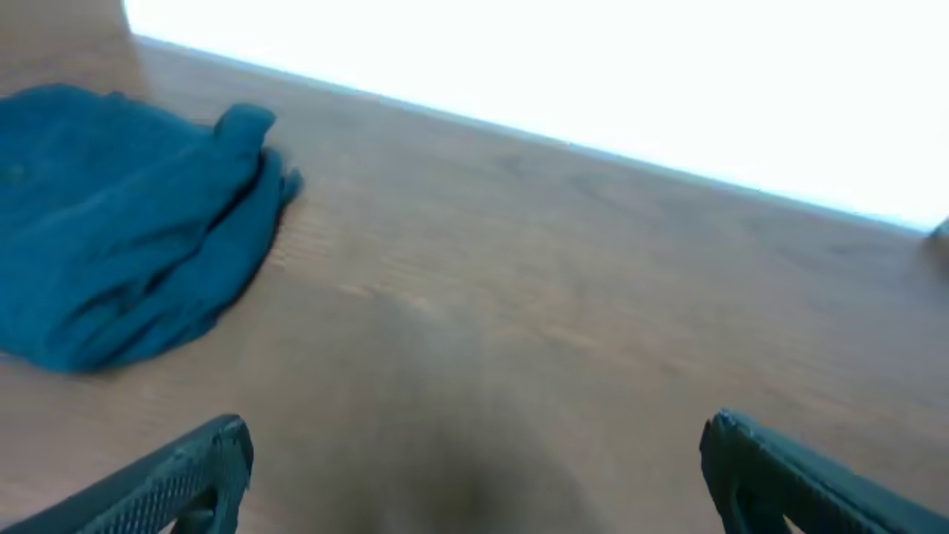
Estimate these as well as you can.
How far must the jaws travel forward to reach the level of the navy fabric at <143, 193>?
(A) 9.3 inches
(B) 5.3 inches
A
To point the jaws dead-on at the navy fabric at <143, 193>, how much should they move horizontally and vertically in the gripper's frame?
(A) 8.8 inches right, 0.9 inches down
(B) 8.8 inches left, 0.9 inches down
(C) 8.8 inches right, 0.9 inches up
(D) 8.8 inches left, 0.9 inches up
B
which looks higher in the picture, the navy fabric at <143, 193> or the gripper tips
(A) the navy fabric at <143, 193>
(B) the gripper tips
A
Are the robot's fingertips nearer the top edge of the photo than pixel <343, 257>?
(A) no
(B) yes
A
